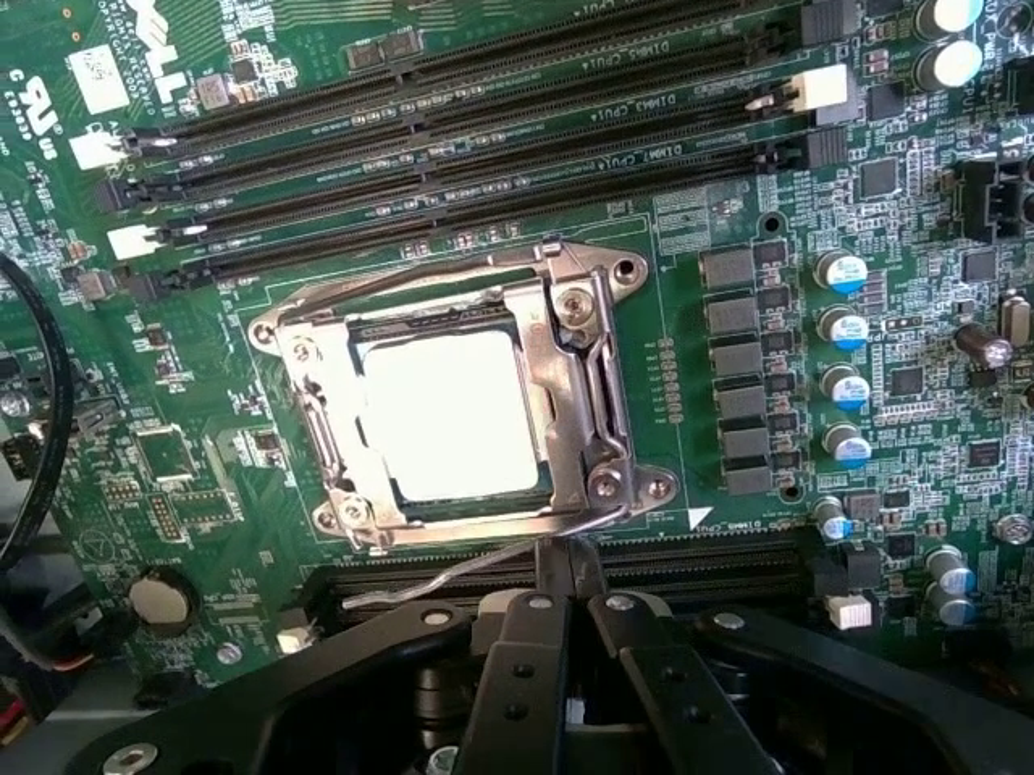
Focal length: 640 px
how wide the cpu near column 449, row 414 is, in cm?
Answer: The true width of the cpu near column 449, row 414 is 4.3 cm.
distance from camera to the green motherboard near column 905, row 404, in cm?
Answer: From the viewpoint of this photo, the green motherboard near column 905, row 404 is 14.6 cm away.
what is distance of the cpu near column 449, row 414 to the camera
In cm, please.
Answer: Seen from the camera, the cpu near column 449, row 414 lies at a depth of 15.7 cm.
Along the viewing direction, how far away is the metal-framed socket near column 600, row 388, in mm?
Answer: The camera is separated from the metal-framed socket near column 600, row 388 by 151 mm.
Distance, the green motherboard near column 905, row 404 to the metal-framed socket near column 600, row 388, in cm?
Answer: The distance of the green motherboard near column 905, row 404 from the metal-framed socket near column 600, row 388 is about 7.0 cm.
